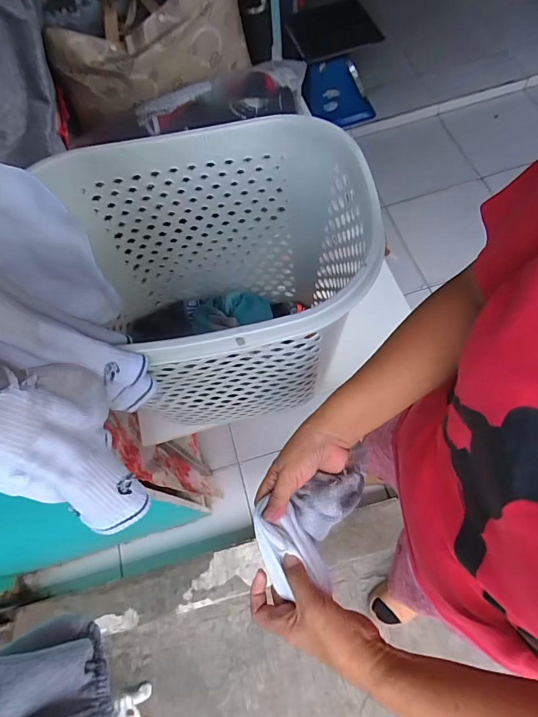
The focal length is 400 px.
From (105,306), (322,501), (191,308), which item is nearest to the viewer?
(322,501)

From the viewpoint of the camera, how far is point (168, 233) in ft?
2.214

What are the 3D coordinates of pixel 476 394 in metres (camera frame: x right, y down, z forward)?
(0.129, 0.022, 0.252)

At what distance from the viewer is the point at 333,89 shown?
5.369ft

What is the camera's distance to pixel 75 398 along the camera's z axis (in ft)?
1.133

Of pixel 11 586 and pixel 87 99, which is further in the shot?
pixel 11 586

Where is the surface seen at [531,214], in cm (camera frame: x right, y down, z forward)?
(16.2, -8.9, 25.1)

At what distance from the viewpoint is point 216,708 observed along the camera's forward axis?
1.025 metres

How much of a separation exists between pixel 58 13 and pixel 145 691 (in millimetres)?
1651

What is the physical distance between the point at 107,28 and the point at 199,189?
0.643 meters

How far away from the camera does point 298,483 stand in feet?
1.325

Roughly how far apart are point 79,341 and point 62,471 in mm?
110

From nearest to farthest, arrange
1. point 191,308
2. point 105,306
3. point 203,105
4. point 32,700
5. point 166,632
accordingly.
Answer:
point 32,700, point 105,306, point 191,308, point 203,105, point 166,632

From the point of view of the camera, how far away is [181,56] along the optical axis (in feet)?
2.979

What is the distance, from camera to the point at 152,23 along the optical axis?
0.820 m

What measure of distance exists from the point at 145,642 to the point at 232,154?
3.922ft

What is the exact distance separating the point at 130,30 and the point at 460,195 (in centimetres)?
129.1

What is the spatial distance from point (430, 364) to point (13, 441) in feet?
1.133

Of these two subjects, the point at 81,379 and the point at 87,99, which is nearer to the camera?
the point at 81,379

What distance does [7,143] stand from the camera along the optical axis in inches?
29.06

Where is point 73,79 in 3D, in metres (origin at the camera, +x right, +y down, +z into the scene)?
(-0.427, -0.610, 0.886)

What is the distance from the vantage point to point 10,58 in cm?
65.0

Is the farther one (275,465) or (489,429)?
(275,465)
